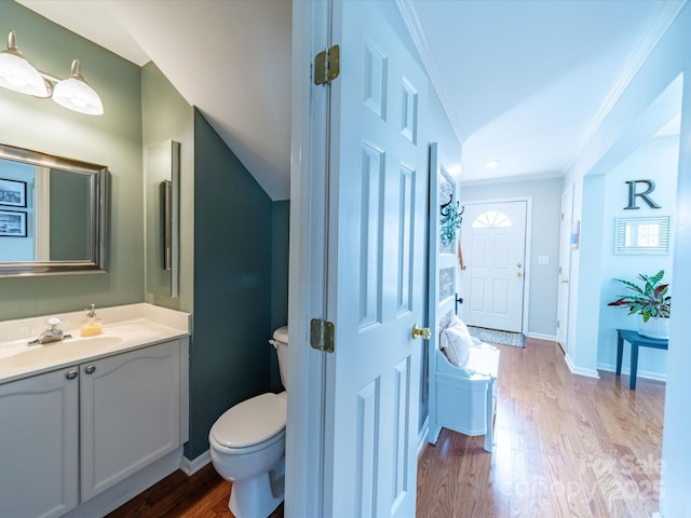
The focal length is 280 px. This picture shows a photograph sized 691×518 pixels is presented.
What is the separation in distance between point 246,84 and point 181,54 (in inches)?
13.8

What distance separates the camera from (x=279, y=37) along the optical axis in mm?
1197

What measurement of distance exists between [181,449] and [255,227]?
1.37 m

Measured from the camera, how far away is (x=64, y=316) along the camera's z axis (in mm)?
1495

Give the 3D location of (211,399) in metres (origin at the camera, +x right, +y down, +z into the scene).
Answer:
(-0.80, 0.84, 1.68)

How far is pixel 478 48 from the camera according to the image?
1536mm

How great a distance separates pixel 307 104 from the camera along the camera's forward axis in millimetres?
744

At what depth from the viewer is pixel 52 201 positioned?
1.47 m

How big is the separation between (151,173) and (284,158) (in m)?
0.83

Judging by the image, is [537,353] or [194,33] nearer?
[194,33]

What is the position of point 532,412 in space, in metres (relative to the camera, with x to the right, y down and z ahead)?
(1.45, 1.19, 2.19)

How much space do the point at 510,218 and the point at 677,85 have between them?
290 centimetres

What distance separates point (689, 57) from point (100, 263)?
307 centimetres

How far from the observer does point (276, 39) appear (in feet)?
3.95

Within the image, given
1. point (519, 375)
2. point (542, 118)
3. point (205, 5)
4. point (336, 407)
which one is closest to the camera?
point (336, 407)

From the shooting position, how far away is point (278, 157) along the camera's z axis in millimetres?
1656

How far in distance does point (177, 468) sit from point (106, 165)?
1.79 m

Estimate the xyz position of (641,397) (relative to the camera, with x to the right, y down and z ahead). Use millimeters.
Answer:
(2578, 1207, 2461)

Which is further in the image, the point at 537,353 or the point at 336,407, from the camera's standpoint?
the point at 537,353

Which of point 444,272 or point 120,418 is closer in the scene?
point 120,418

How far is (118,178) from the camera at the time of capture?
1700 millimetres

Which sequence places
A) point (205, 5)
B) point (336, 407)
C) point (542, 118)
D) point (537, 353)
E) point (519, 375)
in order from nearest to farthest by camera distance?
point (336, 407) < point (205, 5) < point (542, 118) < point (519, 375) < point (537, 353)

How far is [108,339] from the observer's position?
1.49 m
